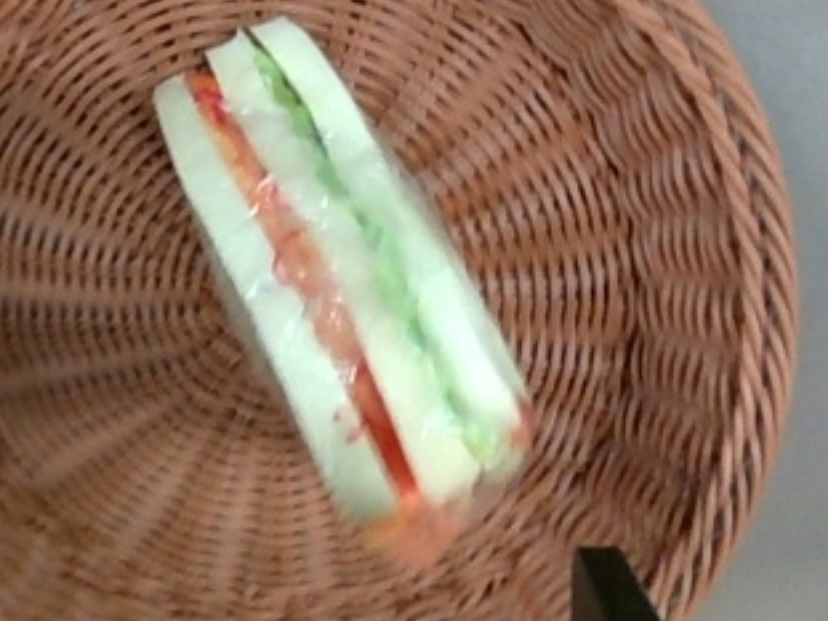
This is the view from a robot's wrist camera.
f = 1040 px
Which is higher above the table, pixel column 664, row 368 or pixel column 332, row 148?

Pixel column 332, row 148.

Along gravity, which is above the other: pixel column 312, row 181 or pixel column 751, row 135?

Pixel column 312, row 181.

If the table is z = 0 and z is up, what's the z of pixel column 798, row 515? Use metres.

0.000 meters.

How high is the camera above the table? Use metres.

0.330 meters.

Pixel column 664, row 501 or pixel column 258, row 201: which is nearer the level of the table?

Pixel column 664, row 501.

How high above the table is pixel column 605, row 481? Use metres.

0.020 meters.

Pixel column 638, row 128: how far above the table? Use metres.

0.028 meters.

